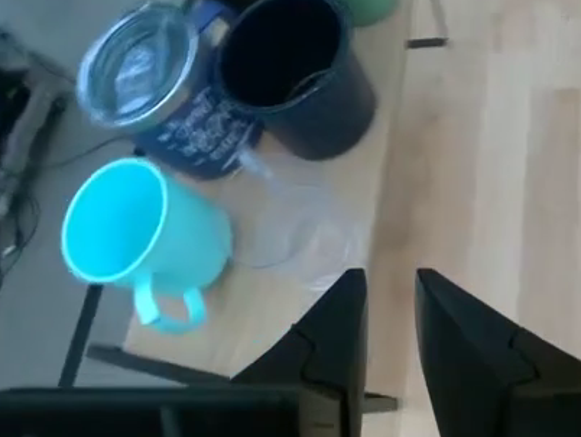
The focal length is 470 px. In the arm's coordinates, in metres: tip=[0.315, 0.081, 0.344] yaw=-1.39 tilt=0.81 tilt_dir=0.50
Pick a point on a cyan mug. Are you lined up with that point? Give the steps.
Cyan mug: at (140, 222)
Going straight down, the gripper lands at: (485, 381)
Offset right in the picture ≈ -0.231 m
Offset up in the picture ≈ 0.108 m
Picture right, in the arm's axes = (cos(yaw), sin(yaw)) = (cos(-1.39), sin(-1.39)) = (0.180, -0.984)
Picture up, in the arm's axes = (-sin(yaw), cos(yaw)) = (0.984, 0.180)
Move = offset right × picture right + offset up × picture up = -0.231 × (0.180, -0.984) + 0.108 × (0.984, 0.180) = (0.065, 0.247) m
Goal = tip + move = (0.315, 0.081) + (0.065, 0.247) = (0.380, 0.328) m
Distance to move = √(0.065² + 0.247²) = 0.255 m
Lined up (within 0.02 m)? 0.255 ≥ 0.02, so no
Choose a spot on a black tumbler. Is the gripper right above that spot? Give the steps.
Black tumbler: at (292, 78)
Going straight down, the gripper lands at: (485, 381)
Offset right in the picture ≈ -0.115 m
Offset up in the picture ≈ 0.222 m
Picture right, in the arm's axes = (cos(yaw), sin(yaw)) = (cos(-1.39), sin(-1.39)) = (0.180, -0.984)
Picture up, in the arm's axes = (-sin(yaw), cos(yaw)) = (0.984, 0.180)
Move = offset right × picture right + offset up × picture up = -0.115 × (0.180, -0.984) + 0.222 × (0.984, 0.180) = (0.198, 0.153) m
Goal = tip + move = (0.315, 0.081) + (0.198, 0.153) = (0.513, 0.234) m
Distance to move = √(0.198² + 0.153²) = 0.250 m
Lined up (within 0.02 m)? 0.250 ≥ 0.02, so no
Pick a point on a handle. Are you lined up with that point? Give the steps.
Handle: at (151, 316)
Going straight down, the gripper lands at: (485, 381)
Offset right in the picture ≈ -0.185 m
Offset up in the picture ≈ 0.030 m
Picture right, in the arm's axes = (cos(yaw), sin(yaw)) = (cos(-1.39), sin(-1.39)) = (0.180, -0.984)
Picture up, in the arm's axes = (-sin(yaw), cos(yaw)) = (0.984, 0.180)
Move = offset right × picture right + offset up × picture up = -0.185 × (0.180, -0.984) + 0.030 × (0.984, 0.180) = (-0.004, 0.187) m
Goal = tip + move = (0.315, 0.081) + (-0.004, 0.187) = (0.311, 0.268) m
Distance to move = √((-0.004)² + 0.187²) = 0.187 m
Lined up (within 0.02 m)? 0.187 ≥ 0.02, so no
